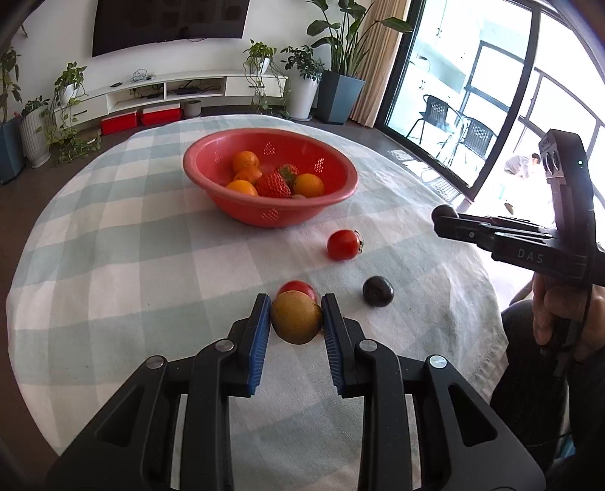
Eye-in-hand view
(1) Can you tell how far the dark fruit @ x=378, y=292 is from the camera in meters? Just the number.
Solution: 0.20
(2) What's the z-distance of the yellow-brown fruit @ x=296, y=319 from the camera in meters? Just the number.
Solution: 0.10
(3) What's the camera depth reading for the checked tablecloth @ x=151, y=264 in meters? Just the number.
Solution: 0.19
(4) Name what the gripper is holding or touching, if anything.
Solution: A round yellow-brown fruit
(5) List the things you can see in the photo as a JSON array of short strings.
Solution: ["gripper", "red bowl", "fruit", "checked tablecloth", "table", "handheld device", "hand", "potted plants", "television", "white TV stand", "red boxes", "curtain", "glass door", "chairs"]
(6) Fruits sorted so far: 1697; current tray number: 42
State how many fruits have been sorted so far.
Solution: 1697 fruits
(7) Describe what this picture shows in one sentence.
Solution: A black two-jawed gripper holds a round yellow-brown fruit over a table with a checked cloth and a red bowl of fruit, while a hand holds a black device on the right and a living room with plants and a television is behind.
